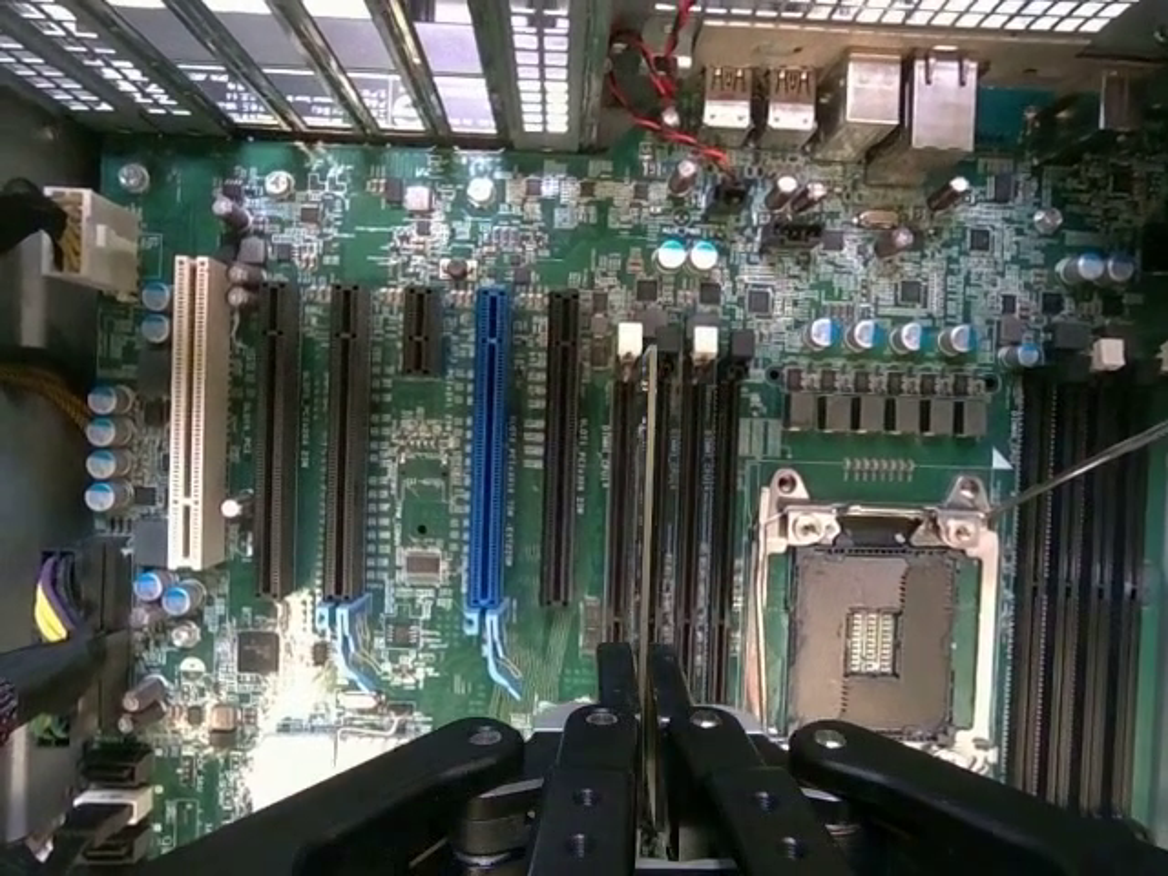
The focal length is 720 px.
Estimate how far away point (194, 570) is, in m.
0.209
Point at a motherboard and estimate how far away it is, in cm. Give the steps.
Location: (477, 418)
Opposite edges: (95, 498), (1021, 448)
Size in the image = sqrt((1021 - 95)^2 + (498 - 448)^2) = 927 px
Physical size ≈ 27.1 cm
Depth = focal length * physical size / size in the image = 720 * 27.1 / 927 = 21.0 cm
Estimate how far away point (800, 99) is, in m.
0.197
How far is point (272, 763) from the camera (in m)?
0.210
